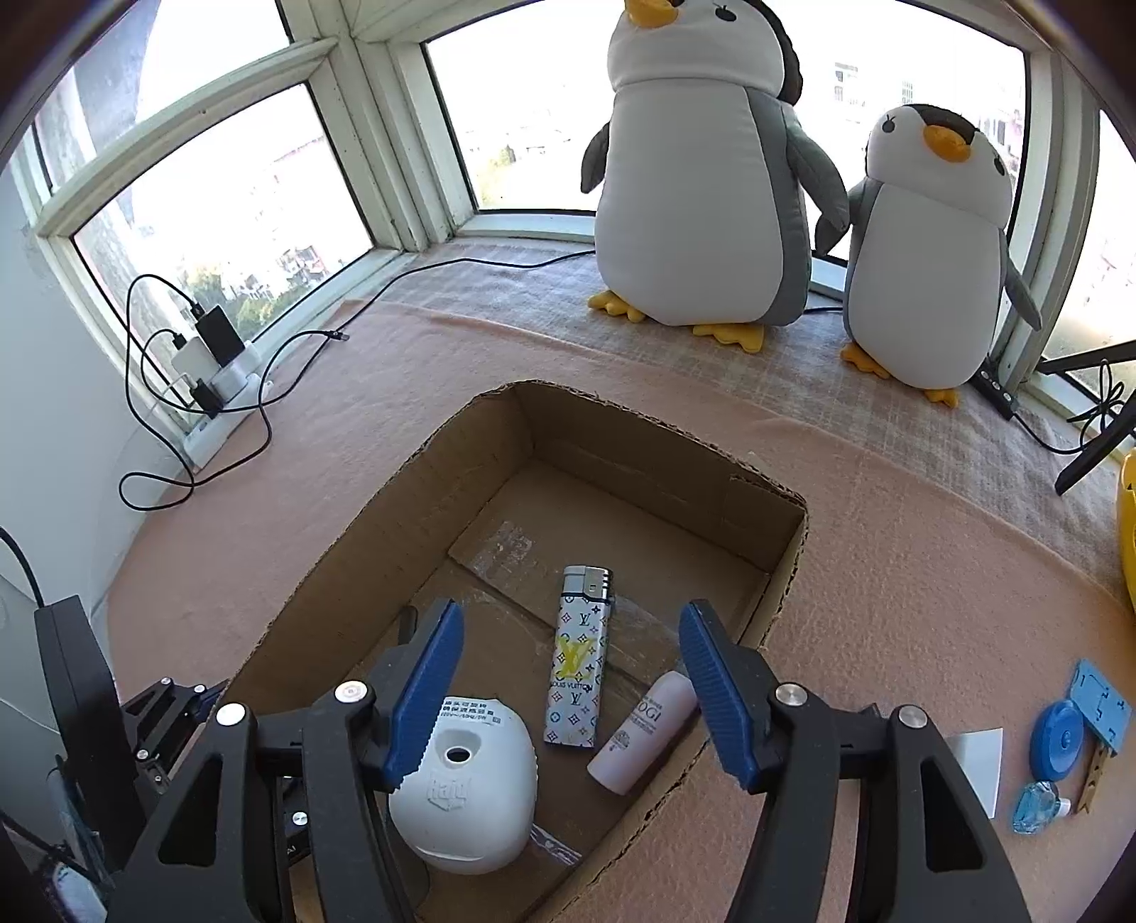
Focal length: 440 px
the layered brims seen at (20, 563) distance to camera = layered brims not found
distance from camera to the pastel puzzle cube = not in view
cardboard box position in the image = (782, 538)
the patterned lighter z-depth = 18.0 centimetres
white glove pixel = not found
